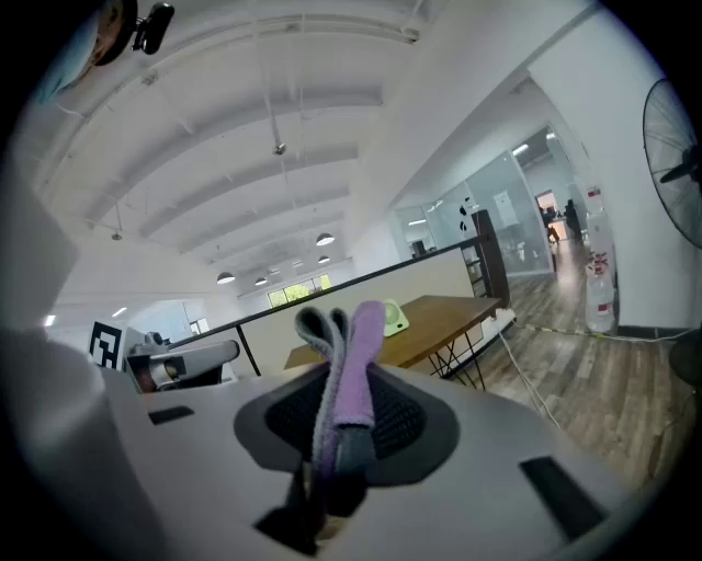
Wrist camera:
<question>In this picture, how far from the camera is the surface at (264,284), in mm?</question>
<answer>About 5909 mm</answer>
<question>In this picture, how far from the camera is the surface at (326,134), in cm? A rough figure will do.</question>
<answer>About 256 cm</answer>
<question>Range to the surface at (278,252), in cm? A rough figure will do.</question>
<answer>About 592 cm</answer>
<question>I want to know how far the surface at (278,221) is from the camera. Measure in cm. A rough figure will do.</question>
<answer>About 449 cm</answer>
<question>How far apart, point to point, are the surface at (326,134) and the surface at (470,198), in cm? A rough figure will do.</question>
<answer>About 337 cm</answer>
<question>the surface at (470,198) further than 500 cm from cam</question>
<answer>No</answer>
